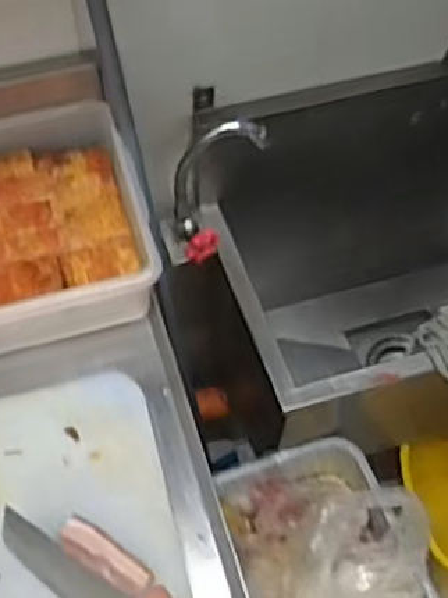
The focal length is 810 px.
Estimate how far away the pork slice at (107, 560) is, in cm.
73.0
